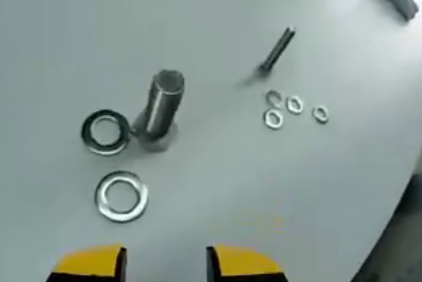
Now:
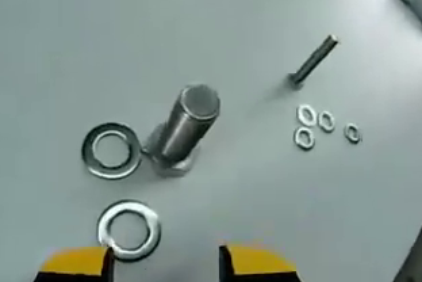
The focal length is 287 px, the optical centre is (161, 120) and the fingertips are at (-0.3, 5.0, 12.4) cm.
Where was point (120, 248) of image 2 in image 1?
[114, 213]
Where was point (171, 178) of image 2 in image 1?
[155, 152]
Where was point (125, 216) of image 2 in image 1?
[118, 184]
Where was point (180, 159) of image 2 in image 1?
[161, 135]
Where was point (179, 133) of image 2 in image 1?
[157, 110]
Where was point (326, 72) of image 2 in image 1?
[295, 61]
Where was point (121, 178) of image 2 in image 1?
[114, 154]
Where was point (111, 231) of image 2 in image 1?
[107, 197]
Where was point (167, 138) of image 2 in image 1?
[149, 117]
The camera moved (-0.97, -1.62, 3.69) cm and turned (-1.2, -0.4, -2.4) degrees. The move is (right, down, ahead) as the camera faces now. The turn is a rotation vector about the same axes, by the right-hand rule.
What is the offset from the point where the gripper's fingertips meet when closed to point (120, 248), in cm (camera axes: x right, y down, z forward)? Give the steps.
In image 1: (114, 213)
Lens distortion: too large to triangulate
Depth by eye ≈ 15.1 cm
Right of the camera ≈ -2.4 cm
Down from the camera ≈ 7.3 cm
From the fingertips = (right, down, depth) - fingertips = (-2.4, 7.3, 15.1) - (-0.3, 5.0, 12.4) = (-2.1, 2.3, 2.7) cm
Would the fingertips close on that exact spot? no
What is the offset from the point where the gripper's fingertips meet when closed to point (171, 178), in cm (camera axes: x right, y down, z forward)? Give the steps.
In image 1: (155, 152)
Lens distortion: small
Corrected for the turn = (155, 152) rotated by (1.2, 0.4, 2.4) degrees = (156, 146)
Shift in y = 146 - 178 = -32 px
Pixels from centre = 146 - 120 = 26 px
Depth = (focal length * move down - pixels from centre * move ahead) / shift = (287 * (-1.62) - 26 * 3.69) / (-32) = (-464.94 - 95.94) / (-32) = -560.88 / (-32) = 17.5 cm
Right of the camera = (x - centre x) * depth / focal length = (171 - 161) * 17.5 / 287 = 0.6 cm
Down from the camera = (y - centre y) * depth / focal length = (178 - 120) * 17.5 / 287 = 3.5 cm
From the fingertips = (right, down, depth) - fingertips = (0.6, 3.5, 17.5) - (-0.3, 5.0, 12.4) = (0.9, -1.5, 5.1) cm
Would the fingertips close on that exact spot? no
